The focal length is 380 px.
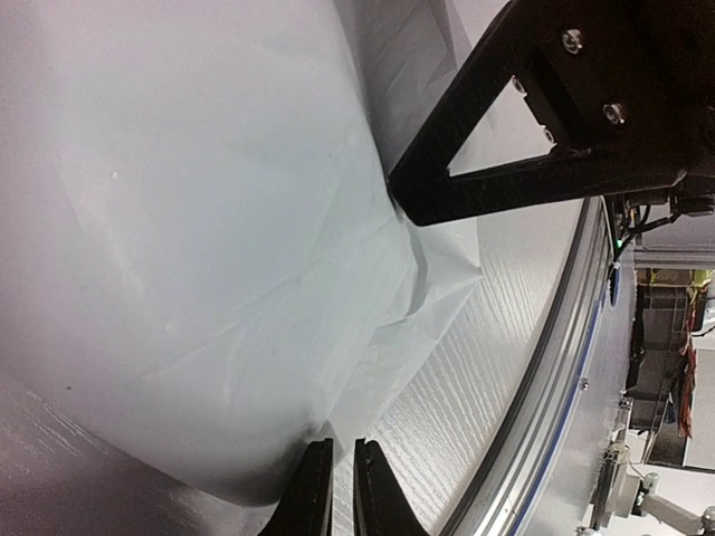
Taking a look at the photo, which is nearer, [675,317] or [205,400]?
[205,400]

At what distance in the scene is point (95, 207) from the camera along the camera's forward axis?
60 millimetres

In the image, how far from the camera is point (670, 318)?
0.687 metres

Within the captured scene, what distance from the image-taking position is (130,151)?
0.064 meters

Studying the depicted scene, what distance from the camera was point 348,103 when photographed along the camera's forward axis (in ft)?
0.336

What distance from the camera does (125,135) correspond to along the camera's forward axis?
0.063m

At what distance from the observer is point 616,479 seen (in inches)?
22.55

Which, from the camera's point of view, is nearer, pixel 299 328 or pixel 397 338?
pixel 299 328

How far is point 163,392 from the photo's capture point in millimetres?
69

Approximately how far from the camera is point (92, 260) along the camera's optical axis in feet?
0.197

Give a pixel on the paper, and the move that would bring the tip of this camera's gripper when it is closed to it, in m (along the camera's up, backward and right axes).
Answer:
[223,246], offset (0.055, 0.014, -0.027)

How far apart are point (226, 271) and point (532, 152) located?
0.645 ft

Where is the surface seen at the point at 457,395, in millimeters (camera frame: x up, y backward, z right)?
(-56, -147, 45)

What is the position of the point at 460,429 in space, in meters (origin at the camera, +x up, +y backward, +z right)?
(-0.074, -0.151, 0.050)

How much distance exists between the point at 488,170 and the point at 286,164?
5.2 centimetres

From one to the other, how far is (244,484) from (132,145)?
0.268ft

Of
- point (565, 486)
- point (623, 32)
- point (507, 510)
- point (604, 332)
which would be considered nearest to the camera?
point (623, 32)

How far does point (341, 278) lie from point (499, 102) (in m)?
0.138
